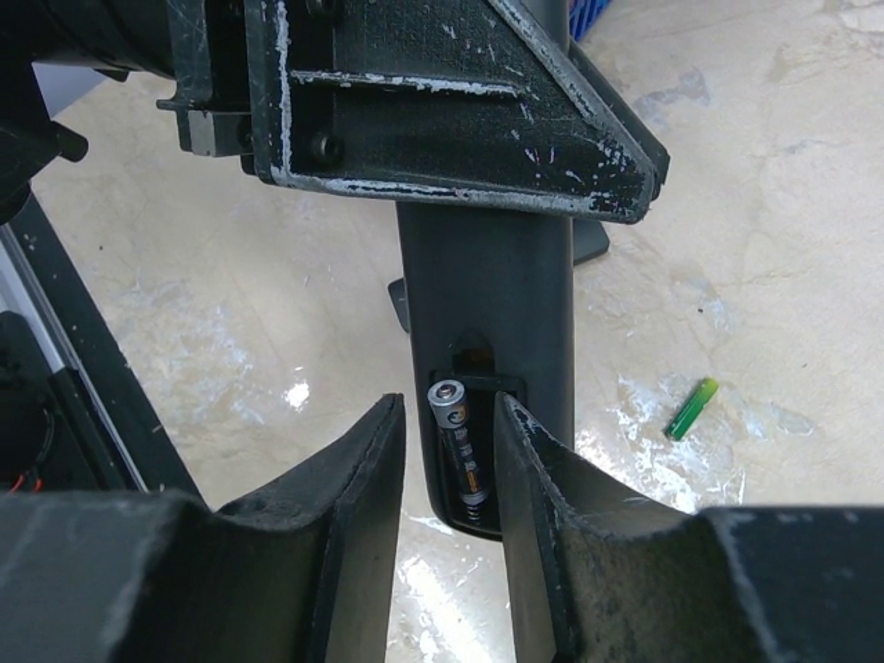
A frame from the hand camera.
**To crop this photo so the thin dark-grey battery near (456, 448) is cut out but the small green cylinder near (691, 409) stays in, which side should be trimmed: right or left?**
left

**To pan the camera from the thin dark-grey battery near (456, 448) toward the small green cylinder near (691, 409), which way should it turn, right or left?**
right

